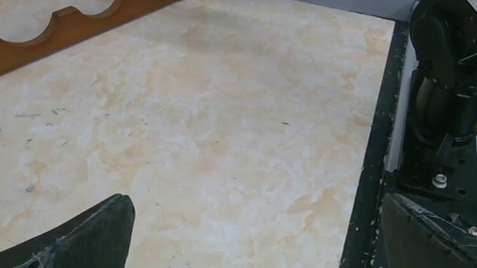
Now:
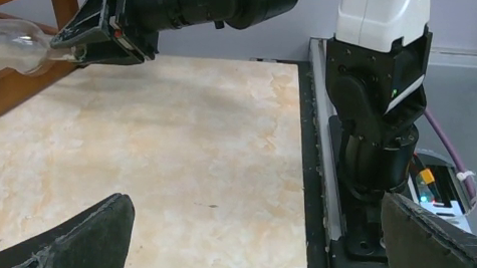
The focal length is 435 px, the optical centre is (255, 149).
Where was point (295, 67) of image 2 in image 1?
[392, 23]
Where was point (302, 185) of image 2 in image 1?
[371, 122]
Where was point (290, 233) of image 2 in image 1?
[349, 158]
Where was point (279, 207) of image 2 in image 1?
[345, 136]
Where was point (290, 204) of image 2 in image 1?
[355, 135]
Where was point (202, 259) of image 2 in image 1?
[266, 161]
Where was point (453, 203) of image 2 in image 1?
out of view
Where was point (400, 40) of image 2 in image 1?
moved
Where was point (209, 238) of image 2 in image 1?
[275, 147]
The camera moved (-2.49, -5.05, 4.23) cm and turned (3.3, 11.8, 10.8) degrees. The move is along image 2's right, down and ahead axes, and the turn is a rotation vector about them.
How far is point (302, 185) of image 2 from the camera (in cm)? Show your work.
Same point in image 1: (371, 122)
Lens distortion: small
With the camera's turn undone = (371, 122) rotated by (-3.3, -11.8, -10.8) degrees = (275, 135)
Disparity in y = 135 - 185 = -50 px
Pixels from centre = 135 - 149 = -14 px
Depth = (focal length * move down - pixels from centre * move ahead) / disparity = (435 * (-5.05) - (-14) * 4.23) / (-50) = (-2196.75 - (-59.22)) / (-50) = -2137.53 / (-50) = 42.8 cm
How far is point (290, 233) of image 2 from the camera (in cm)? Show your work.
Same point in image 1: (349, 158)
Lens distortion: small
With the camera's turn undone = (349, 158) rotated by (-3.3, -11.8, -10.8) degrees = (261, 173)
Disparity in y = 173 - 233 = -60 px
Pixels from centre = 173 - 149 = 24 px
Depth = (focal length * move down - pixels from centre * move ahead) / disparity = (435 * (-5.05) - 24 * 4.23) / (-60) = (-2196.75 - 101.52) / (-60) = -2298.27 / (-60) = 38.3 cm
